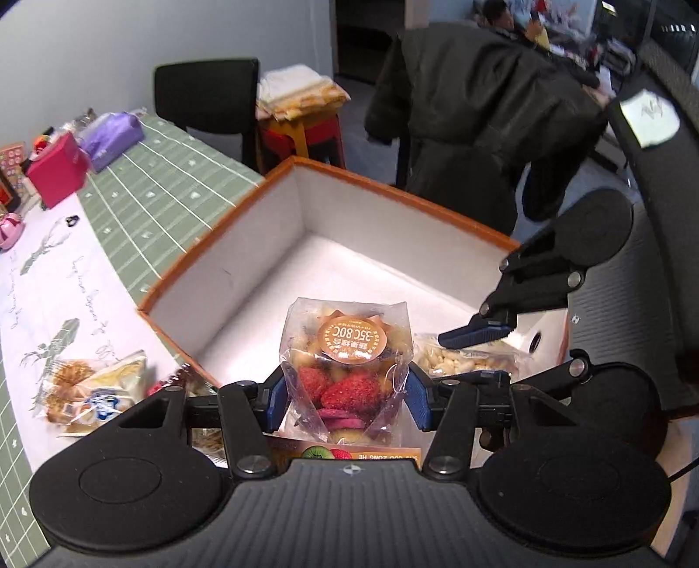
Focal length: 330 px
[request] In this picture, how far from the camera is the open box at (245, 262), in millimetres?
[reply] 314 mm
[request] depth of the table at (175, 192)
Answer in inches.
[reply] 18.3 in
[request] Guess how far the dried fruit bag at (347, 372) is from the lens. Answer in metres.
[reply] 0.129 m
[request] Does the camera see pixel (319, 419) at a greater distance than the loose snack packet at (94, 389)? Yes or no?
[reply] No
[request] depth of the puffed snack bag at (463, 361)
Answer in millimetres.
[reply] 185 mm
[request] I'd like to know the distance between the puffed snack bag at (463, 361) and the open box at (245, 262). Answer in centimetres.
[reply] 22.8 cm
